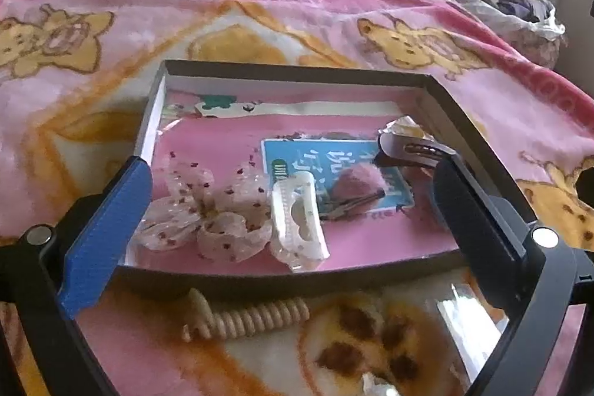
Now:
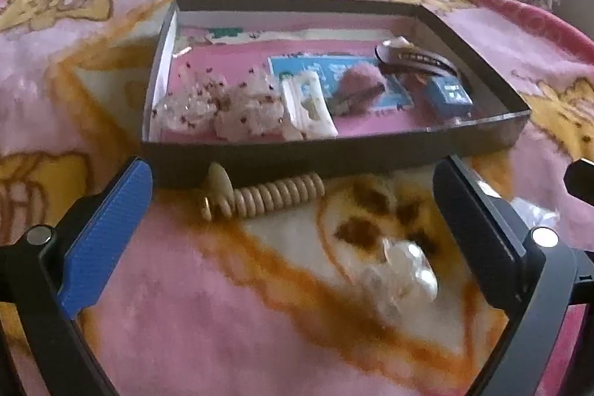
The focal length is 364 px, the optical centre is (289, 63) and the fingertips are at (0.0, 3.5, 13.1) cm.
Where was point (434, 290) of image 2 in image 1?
out of view
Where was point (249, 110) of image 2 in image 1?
[233, 237]
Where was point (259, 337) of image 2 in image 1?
out of view
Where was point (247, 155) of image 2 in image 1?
[229, 284]
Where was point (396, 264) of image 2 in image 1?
out of view
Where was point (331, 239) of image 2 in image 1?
[311, 365]
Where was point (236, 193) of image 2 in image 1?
[216, 317]
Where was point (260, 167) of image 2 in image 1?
[242, 292]
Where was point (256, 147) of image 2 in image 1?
[239, 277]
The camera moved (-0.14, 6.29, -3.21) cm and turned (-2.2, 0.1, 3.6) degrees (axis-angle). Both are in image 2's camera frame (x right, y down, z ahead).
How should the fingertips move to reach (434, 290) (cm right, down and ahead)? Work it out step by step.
Same point in image 1: out of view, so can't triangulate
Depth by eye ≈ 14.8 cm
Right of the camera ≈ 7.4 cm
Down from the camera ≈ 11.6 cm
From the fingertips = (right, down, depth) − fingertips = (7.4, 11.6, 14.8) − (0.0, 3.5, 13.1) = (7.4, 8.1, 1.7) cm
Would closing now pinch that exact spot? no
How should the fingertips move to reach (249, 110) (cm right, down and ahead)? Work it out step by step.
Same point in image 1: (233, 237)
Lens distortion: too large to triangulate
Depth by eye ≈ 22.9 cm
Right of the camera = (x − centre x) × depth ÷ focal length = (249 − 289) × 22.9 ÷ 364 = -2.5 cm
Down from the camera = (y − centre y) × depth ÷ focal length = (110 − 63) × 22.9 ÷ 364 = 3.0 cm
From the fingertips = (right, down, depth) − fingertips = (-2.5, 3.0, 22.9) − (0.0, 3.5, 13.1) = (-2.5, -0.5, 9.8) cm
Would closing now pinch that exact spot? no
